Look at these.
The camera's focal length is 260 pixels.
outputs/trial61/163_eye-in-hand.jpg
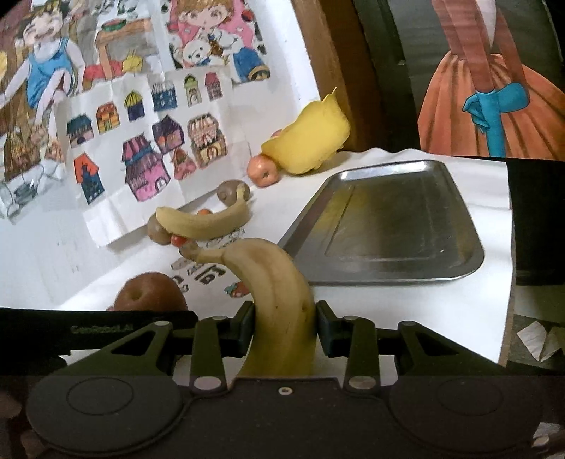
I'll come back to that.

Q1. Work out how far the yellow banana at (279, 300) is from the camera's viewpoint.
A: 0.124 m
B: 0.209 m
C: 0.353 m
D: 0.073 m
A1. A

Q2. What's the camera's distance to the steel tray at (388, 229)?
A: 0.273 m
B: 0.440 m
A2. A

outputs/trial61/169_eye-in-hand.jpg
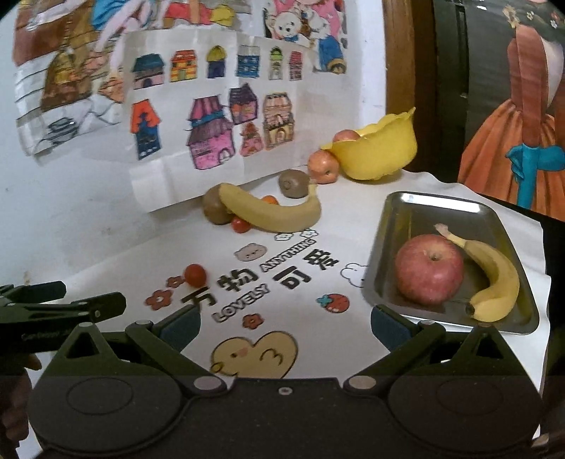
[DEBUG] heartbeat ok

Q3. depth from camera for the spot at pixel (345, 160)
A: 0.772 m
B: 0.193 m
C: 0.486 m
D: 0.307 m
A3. C

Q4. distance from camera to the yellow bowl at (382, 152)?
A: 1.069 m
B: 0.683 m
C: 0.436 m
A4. C

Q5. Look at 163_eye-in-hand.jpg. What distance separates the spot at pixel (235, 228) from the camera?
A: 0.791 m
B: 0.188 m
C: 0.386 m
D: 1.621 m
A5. C

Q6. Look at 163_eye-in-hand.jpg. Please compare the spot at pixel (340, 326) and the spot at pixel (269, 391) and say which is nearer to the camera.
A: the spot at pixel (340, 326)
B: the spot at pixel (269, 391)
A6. B

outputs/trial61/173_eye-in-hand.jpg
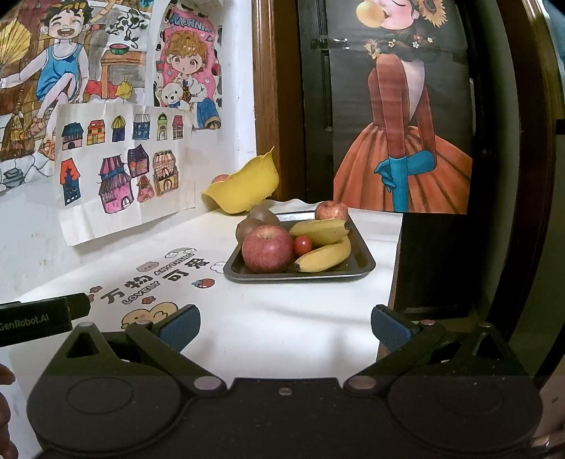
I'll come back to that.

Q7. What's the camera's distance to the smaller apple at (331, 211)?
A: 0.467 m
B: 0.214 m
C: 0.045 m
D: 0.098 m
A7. A

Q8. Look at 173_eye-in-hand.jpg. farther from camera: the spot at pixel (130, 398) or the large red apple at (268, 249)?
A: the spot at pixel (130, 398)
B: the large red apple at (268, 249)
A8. B

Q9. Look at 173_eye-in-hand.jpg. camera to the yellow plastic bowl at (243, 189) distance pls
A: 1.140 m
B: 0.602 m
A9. B

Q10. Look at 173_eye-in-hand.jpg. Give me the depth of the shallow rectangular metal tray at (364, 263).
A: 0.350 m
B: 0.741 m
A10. A

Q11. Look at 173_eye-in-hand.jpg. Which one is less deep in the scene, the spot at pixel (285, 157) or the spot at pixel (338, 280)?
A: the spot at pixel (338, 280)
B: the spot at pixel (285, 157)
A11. A

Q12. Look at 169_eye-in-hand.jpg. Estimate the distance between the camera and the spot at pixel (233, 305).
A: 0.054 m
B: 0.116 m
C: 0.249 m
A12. C

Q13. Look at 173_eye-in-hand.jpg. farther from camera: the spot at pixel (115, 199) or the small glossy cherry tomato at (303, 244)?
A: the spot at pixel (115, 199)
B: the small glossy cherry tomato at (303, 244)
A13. A

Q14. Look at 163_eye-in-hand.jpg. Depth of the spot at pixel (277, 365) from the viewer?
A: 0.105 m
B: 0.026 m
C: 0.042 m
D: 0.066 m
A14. A

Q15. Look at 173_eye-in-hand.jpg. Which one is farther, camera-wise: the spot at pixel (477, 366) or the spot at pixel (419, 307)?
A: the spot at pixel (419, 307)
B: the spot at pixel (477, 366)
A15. A

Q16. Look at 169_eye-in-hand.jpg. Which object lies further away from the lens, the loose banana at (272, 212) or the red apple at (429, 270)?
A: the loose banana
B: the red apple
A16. A

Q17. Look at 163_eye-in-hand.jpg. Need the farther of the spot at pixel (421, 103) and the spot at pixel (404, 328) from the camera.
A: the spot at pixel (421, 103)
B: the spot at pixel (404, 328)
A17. A

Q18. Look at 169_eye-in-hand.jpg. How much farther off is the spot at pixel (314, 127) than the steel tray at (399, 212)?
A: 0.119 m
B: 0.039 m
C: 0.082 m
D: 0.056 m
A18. A

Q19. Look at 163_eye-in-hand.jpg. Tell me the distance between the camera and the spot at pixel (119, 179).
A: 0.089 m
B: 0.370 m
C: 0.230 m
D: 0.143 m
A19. B

